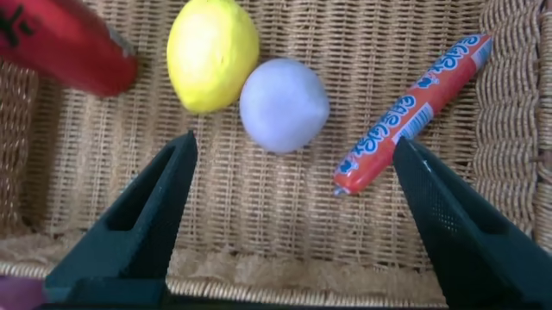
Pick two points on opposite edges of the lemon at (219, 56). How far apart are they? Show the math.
Real size ≈ 6.4 cm
Edge pixels: (166, 56), (258, 56)
Size in pixels = 258 - 166 = 92 px
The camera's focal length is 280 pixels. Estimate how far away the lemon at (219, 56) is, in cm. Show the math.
Distance = focal length × real size / size in pixels = 280 × 6.4 / 92 = 19.5 cm
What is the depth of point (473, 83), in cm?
23.9
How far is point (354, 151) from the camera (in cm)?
21.4
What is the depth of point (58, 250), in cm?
20.8
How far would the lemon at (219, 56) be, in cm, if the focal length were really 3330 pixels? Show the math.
Distance = focal length × real size / size in pixels = 3330 × 6.4 / 92 = 231.7 cm
